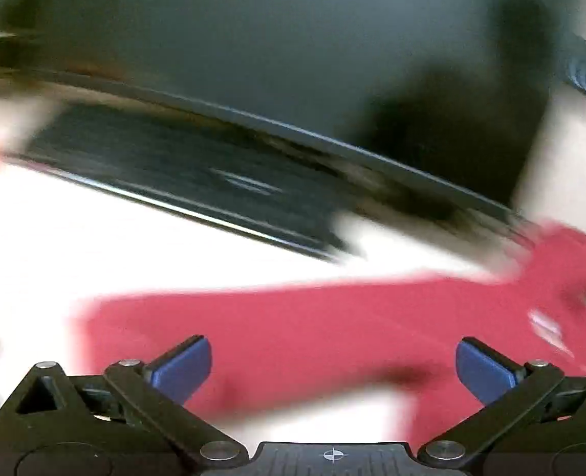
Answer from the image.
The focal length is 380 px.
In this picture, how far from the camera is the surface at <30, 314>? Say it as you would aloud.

Seven inches.

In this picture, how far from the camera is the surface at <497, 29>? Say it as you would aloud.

Twelve inches.

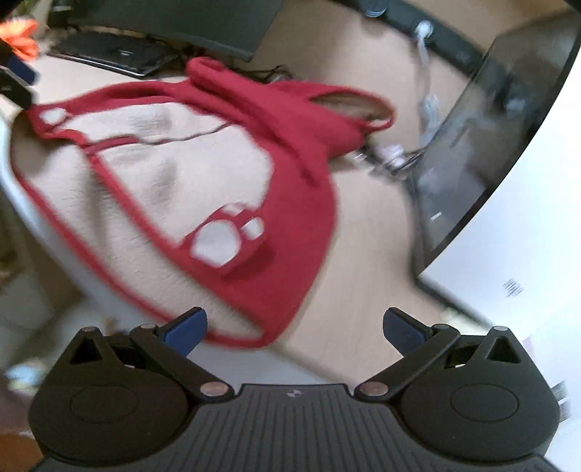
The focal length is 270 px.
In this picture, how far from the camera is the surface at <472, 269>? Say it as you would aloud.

Ten inches.

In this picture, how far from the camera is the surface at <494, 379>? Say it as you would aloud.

Two inches.

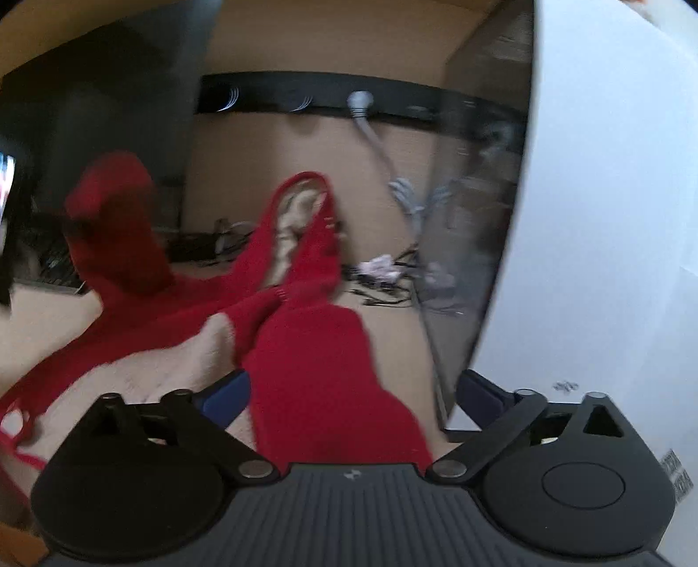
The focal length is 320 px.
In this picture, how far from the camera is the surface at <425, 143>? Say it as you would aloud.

Twenty-one inches.

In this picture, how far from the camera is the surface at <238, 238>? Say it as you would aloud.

Twenty-three inches.

